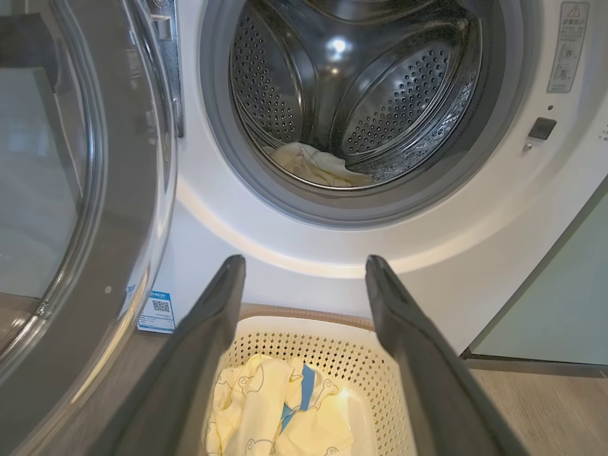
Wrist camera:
Distance from camera to the spot at (x=586, y=199) minus distance to the spot at (x=123, y=154): what is it? (Unit: cm) A rough figure will do. Say it as you would aloud.
Answer: Sixteen centimetres.
Depth ordering question: the spot at (x=222, y=117) in front of the spot at (x=91, y=42) relative to the camera?
Answer: No.
Find the depth of the spot at (x=222, y=88). (Unit: cm) A rough figure will do. Say it as you would aloud.
Answer: Thirty-two centimetres.
What's the camera depth reading for the spot at (x=376, y=402)? (Unit: cm) A rough figure will do. Say it as you would aloud.
Answer: Fifty-one centimetres.
please estimate depth for the spot at (x=250, y=189)
(Unit: cm) A rough figure will do. Say it as you would aloud.
Answer: Thirty-nine centimetres.
How far is the spot at (x=376, y=402) located from the spot at (x=123, y=154)? (Unit: cm) A rough figure will do. Say it as you would aloud.
Answer: Fifty-one centimetres.
